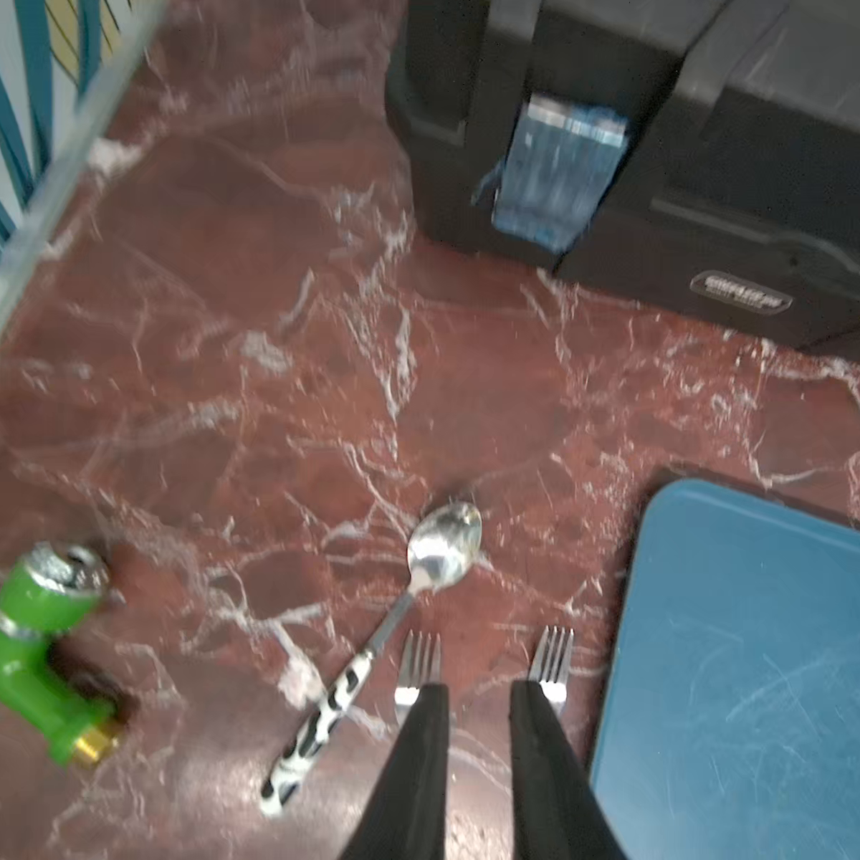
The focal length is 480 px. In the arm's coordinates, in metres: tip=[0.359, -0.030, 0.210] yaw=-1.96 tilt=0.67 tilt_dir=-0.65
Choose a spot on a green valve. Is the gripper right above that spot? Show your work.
Green valve: pixel (56, 583)
Where the gripper would land: (417, 585)
Offset right in the picture ≈ -0.171 m
Offset up in the picture ≈ 0.006 m
Picture right, in the arm's axes = (cos(yaw), sin(yaw)) = (cos(-1.96), sin(-1.96)) = (-0.379, -0.925)
Picture up, in the arm's axes = (-sin(yaw), cos(yaw)) = (0.925, -0.379)
Move = offset right × picture right + offset up × picture up = -0.171 × (-0.379, -0.925) + 0.006 × (0.925, -0.379) = (0.070, 0.156) m
Goal = tip + move = (0.359, -0.030) + (0.070, 0.156) = (0.429, 0.126) m
Distance to move = √(0.070² + 0.156²) = 0.171 m
Lined up (within 0.02 m)? 0.171 ≥ 0.02, so no
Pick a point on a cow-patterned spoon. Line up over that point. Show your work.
Cow-patterned spoon: pixel (443, 545)
Where the gripper would land: (417, 585)
Offset right in the picture ≈ 0.014 m
Offset up in the picture ≈ 0.021 m
Picture right, in the arm's axes = (cos(yaw), sin(yaw)) = (cos(-1.96), sin(-1.96)) = (-0.379, -0.925)
Picture up, in the arm's axes = (-sin(yaw), cos(yaw)) = (0.925, -0.379)
Move = offset right × picture right + offset up × picture up = 0.014 × (-0.379, -0.925) + 0.021 × (0.925, -0.379) = (0.014, -0.021) m
Goal = tip + move = (0.359, -0.030) + (0.014, -0.021) = (0.373, -0.051) m
Distance to move = √(0.014² + (-0.021)²) = 0.025 m
Lined up to begin with (within 0.02 m)? 0.025 ≥ 0.02, so no
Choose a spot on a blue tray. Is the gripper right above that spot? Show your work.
Blue tray: pixel (854, 703)
Where the gripper would land: (417, 585)
Offset right in the picture ≈ 0.276 m
Offset up in the picture ≈ -0.076 m
Picture right, in the arm's axes = (cos(yaw), sin(yaw)) = (cos(-1.96), sin(-1.96)) = (-0.379, -0.925)
Picture up, in the arm's axes = (-sin(yaw), cos(yaw)) = (0.925, -0.379)
Move = offset right × picture right + offset up × picture up = 0.276 × (-0.379, -0.925) + (-0.076) × (0.925, -0.379) = (-0.175, -0.226) m
Goal = tip + move = (0.359, -0.030) + (-0.175, -0.226) = (0.184, -0.256) m
Distance to move = √((-0.175)² + (-0.226)²) = 0.286 m
Lined up (within 0.02 m)? 0.286 ≥ 0.02, so no
